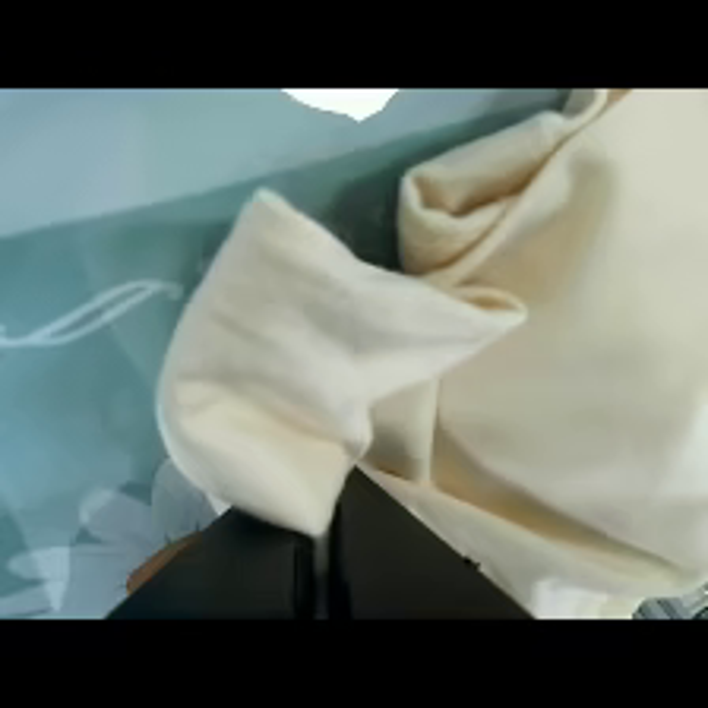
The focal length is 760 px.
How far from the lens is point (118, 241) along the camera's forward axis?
0.125 metres

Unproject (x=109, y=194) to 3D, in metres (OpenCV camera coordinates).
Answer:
(-0.034, -0.027, 0.117)

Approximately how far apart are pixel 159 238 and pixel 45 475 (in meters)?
0.063

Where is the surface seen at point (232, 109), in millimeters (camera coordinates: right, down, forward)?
(-15, -40, 117)

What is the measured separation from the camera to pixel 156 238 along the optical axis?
0.420 feet

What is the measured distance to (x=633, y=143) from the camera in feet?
0.498

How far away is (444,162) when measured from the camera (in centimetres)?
14.5

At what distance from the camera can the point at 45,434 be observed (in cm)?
15.1

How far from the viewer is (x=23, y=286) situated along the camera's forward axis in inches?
4.79

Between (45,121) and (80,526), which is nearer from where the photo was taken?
(45,121)

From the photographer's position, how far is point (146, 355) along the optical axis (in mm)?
149

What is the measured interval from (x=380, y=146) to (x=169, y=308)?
49mm

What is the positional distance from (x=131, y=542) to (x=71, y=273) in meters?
0.095

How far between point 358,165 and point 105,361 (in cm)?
6.0

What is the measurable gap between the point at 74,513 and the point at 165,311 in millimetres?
63

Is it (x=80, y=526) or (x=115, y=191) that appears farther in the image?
(x=80, y=526)

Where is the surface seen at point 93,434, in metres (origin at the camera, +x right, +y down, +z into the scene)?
(-0.049, 0.014, 0.158)

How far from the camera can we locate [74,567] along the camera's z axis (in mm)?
194

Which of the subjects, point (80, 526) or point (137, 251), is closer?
point (137, 251)

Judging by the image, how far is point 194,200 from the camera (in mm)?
126
